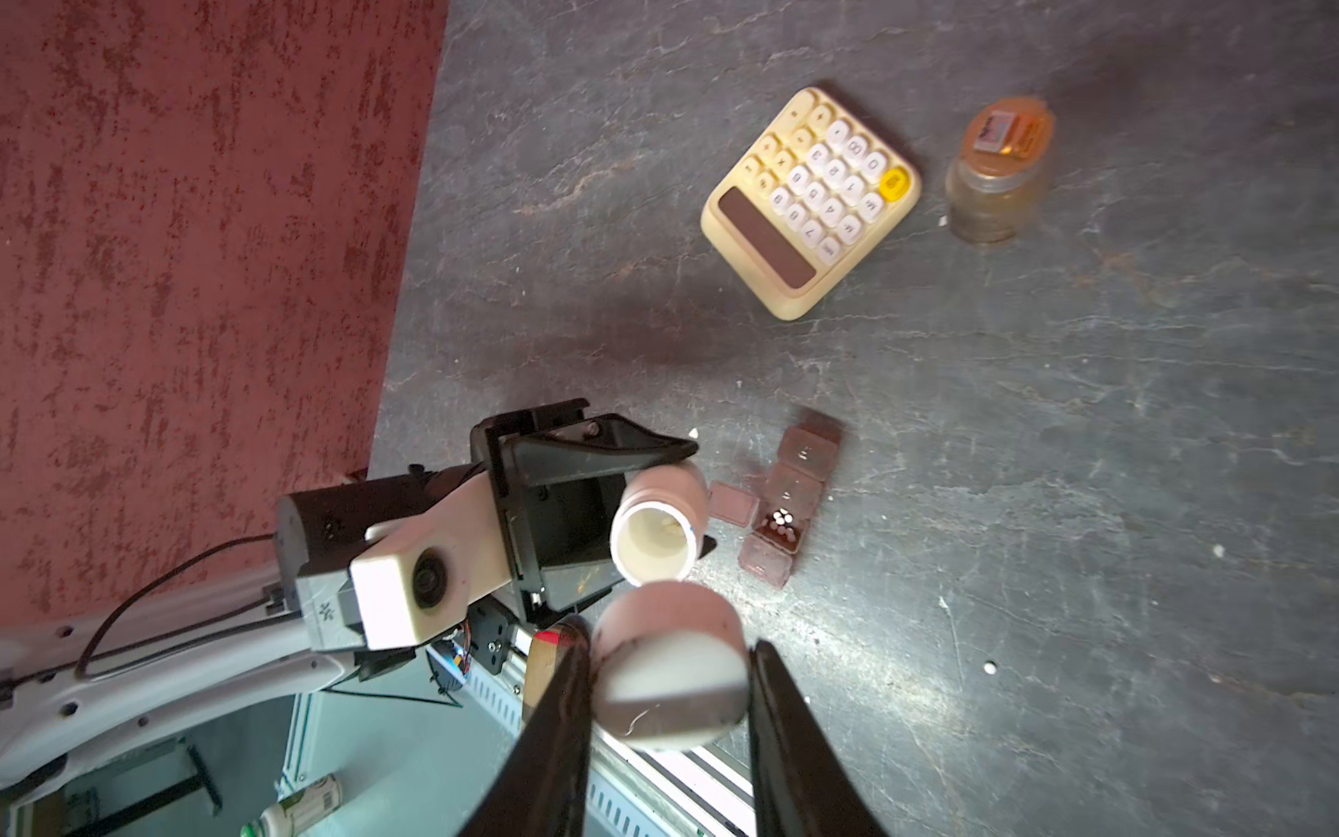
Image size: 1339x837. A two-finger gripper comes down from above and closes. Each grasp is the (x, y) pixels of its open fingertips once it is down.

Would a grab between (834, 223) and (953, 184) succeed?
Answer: No

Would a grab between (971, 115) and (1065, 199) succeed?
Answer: Yes

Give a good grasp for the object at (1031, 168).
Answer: [[927, 178], [1071, 170]]

